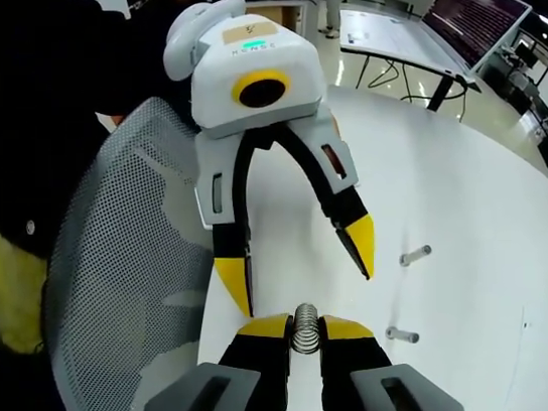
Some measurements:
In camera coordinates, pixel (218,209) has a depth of 5 inches.
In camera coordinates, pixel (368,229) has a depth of 5 inches.
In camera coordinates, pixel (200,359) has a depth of 8 inches.
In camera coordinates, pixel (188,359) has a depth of 9 inches.
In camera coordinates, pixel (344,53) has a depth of 79 inches.
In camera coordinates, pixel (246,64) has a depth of 3 inches.
